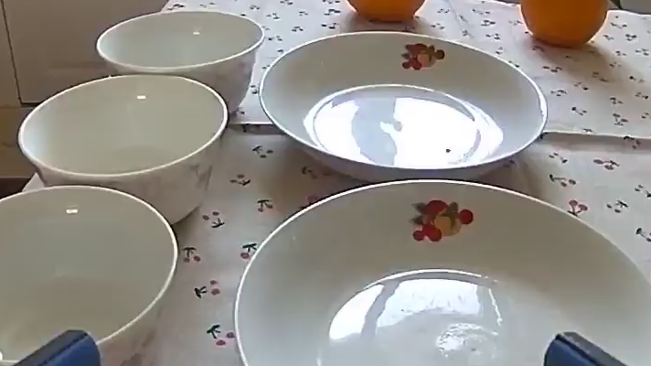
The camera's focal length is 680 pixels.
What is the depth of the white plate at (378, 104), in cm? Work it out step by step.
Real span ≈ 18.1 cm
Opposite edges: (265, 110), (543, 99)
Span in pixels = sqrt((543 - 265)^2 + (110 - 99)^2) = 278 px
Depth = focal length * real span / span in pixels = 680 * 18.1 / 278 = 44.3 cm
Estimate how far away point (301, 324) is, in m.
0.285
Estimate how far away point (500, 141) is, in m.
0.428
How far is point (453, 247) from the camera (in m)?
0.334
